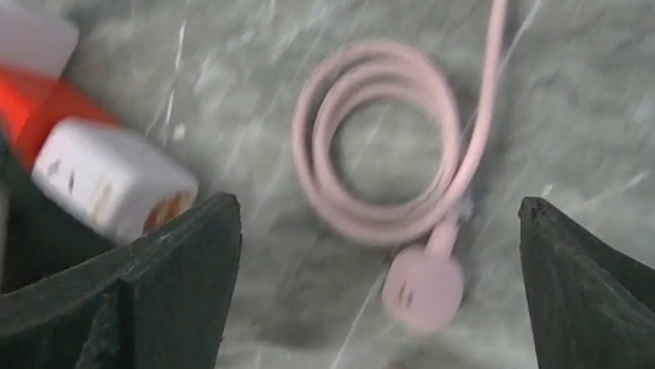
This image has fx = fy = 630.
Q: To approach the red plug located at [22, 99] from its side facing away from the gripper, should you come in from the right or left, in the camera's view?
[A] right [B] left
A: B
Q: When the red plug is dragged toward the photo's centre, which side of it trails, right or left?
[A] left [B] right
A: A
